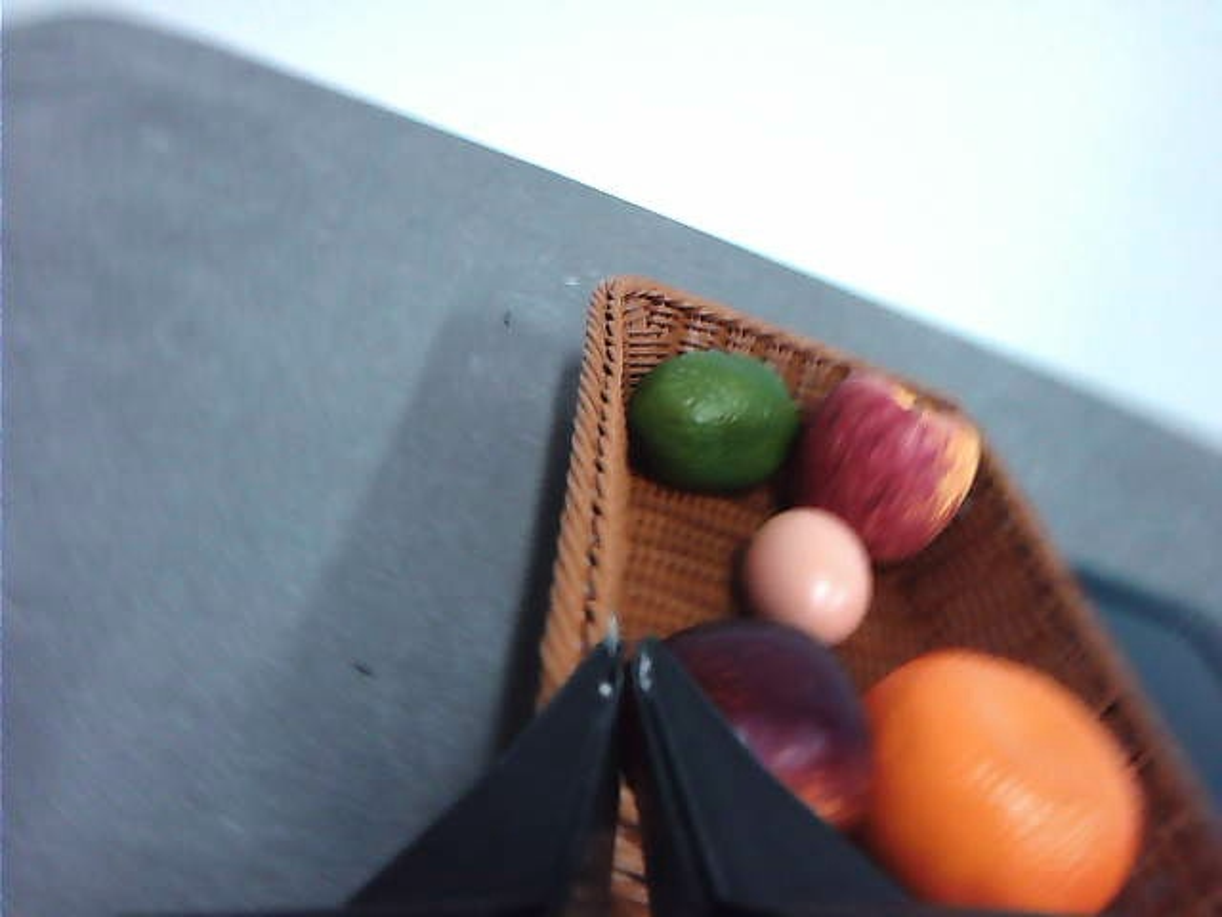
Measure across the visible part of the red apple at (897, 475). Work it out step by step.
Actual size: about 7.1 cm
Edges: (812, 411), (953, 517)
Size in pixels = sqrt((953 - 812)^2 + (517 - 411)^2) = 176 px
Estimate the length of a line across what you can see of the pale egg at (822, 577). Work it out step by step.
Actual size: about 4.5 cm
Edges: (749, 547), (871, 597)
Size in pixels = sqrt((871 - 749)^2 + (597 - 547)^2) = 132 px
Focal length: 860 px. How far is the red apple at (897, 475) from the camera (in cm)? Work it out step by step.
Depth = focal length * actual size / size in pixels = 860 * 7.1 / 176 = 34.7 cm
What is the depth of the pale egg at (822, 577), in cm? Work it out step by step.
Depth = focal length * actual size / size in pixels = 860 * 4.5 / 132 = 29.3 cm
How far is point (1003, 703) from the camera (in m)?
0.237
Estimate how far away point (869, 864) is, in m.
0.074
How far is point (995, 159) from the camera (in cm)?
68.6
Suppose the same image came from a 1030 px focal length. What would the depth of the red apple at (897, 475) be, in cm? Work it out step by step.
Depth = focal length * actual size / size in pixels = 1030 * 7.1 / 176 = 41.6 cm
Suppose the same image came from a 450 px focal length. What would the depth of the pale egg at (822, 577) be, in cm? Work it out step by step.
Depth = focal length * actual size / size in pixels = 450 * 4.5 / 132 = 15.3 cm
